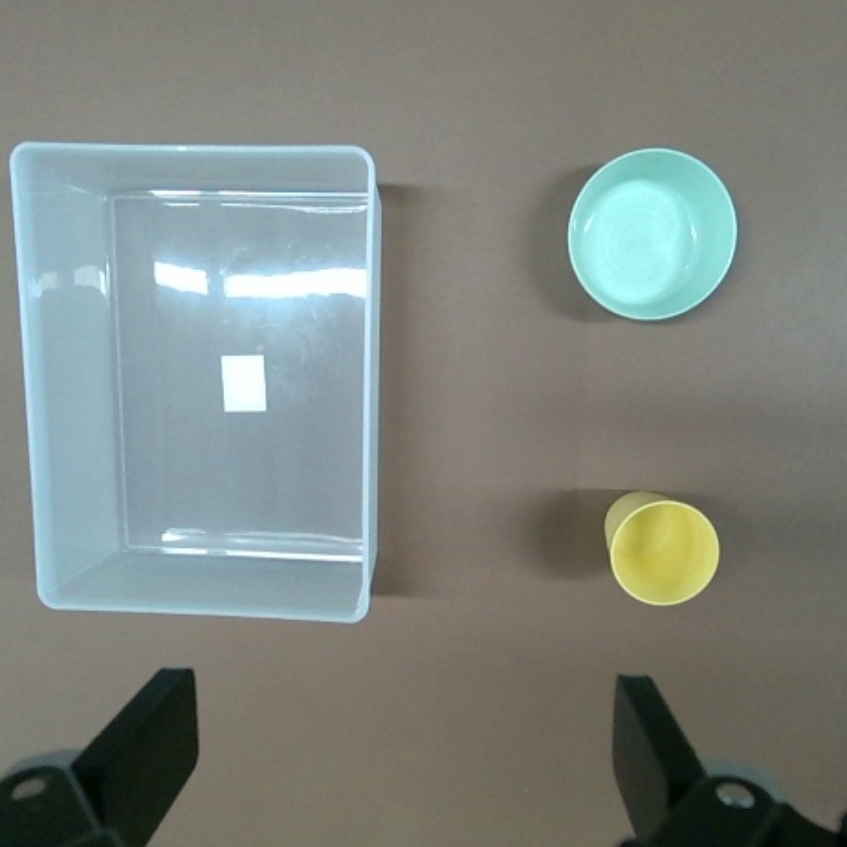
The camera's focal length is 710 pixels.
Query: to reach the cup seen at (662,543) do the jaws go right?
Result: Yes
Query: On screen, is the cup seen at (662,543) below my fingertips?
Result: No
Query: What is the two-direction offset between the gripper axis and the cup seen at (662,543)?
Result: 18.1 centimetres to the right; 5.3 centimetres down
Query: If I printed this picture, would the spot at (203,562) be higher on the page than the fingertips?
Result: Yes
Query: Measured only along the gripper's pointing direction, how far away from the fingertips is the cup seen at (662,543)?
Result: Approximately 40.8 centimetres
